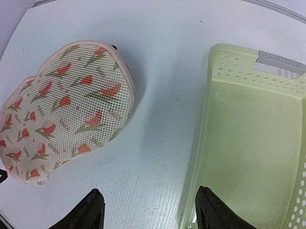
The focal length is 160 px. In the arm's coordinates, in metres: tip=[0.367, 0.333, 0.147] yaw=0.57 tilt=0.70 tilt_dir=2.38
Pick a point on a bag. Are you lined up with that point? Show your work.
Bag: at (62, 110)
Where the gripper would land if lowered vertically: (169, 169)
Error right in the image ≈ -0.145 m
Error up in the image ≈ 0.085 m
Image right, in the arm's axes = (cos(yaw), sin(yaw)) = (cos(0.57), sin(0.57)) = (0.842, 0.540)
Image up, in the arm's axes = (-sin(yaw), cos(yaw)) = (-0.540, 0.842)
Move = error right × image right + error up × image up = -0.145 × (0.842, 0.540) + 0.085 × (-0.540, 0.842) = (-0.168, -0.007) m
Goal = tip + move = (0.367, 0.333) + (-0.168, -0.007) = (0.199, 0.326) m
Distance to move = √((-0.168)² + (-0.007)²) = 0.168 m
Lined up (within 0.02 m)? 0.168 ≥ 0.02, so no
